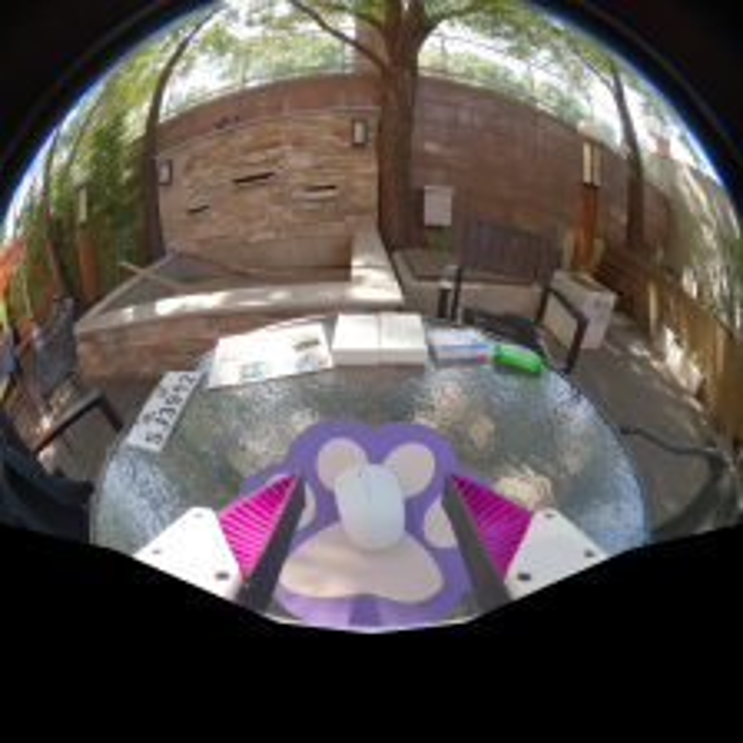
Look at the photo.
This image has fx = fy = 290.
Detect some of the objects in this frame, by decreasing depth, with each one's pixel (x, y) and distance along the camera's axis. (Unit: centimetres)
1. gray electrical box: [439, 200]; 264.5 cm
2. wall lantern: [359, 127]; 202.6 cm
3. white planter box: [595, 303]; 166.9 cm
4. brown patio chair: [492, 247]; 121.5 cm
5. white paper booklet: [296, 349]; 49.9 cm
6. white paper booklet: [446, 343]; 48.6 cm
7. white paper booklet: [403, 336]; 48.4 cm
8. white paper booklet: [356, 339]; 47.2 cm
9. green plastic pack: [515, 356]; 46.0 cm
10. white paper booklet: [160, 412]; 35.8 cm
11. white computer mouse: [369, 499]; 22.4 cm
12. purple paw mouse pad: [323, 582]; 20.6 cm

